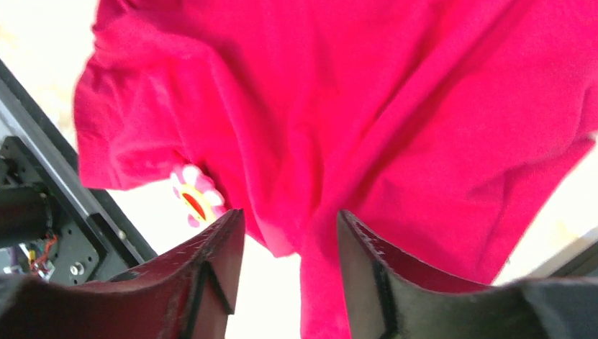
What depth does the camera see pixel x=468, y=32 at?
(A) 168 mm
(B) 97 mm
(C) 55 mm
A
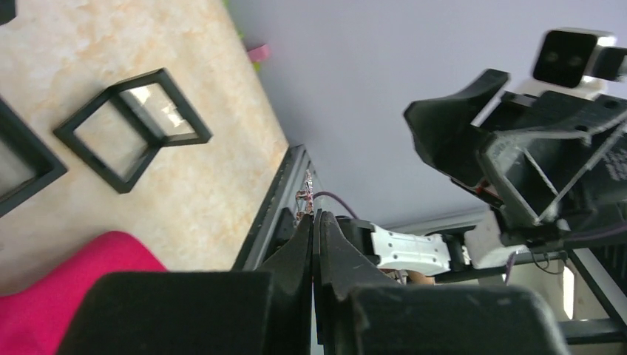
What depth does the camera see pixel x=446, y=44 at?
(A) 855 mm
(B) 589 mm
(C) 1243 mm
B
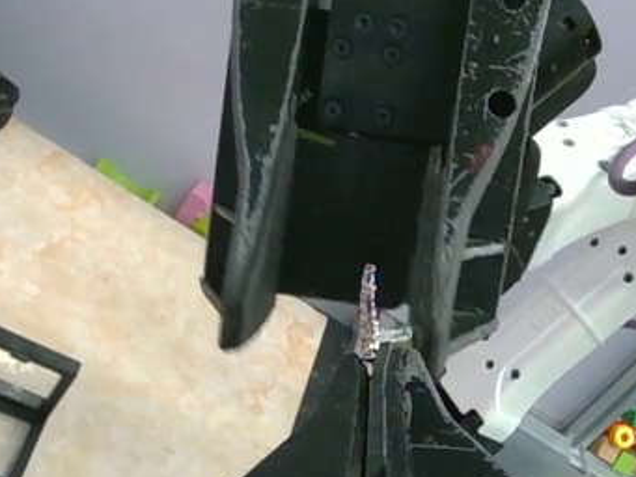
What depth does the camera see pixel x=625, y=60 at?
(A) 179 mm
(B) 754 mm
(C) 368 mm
B
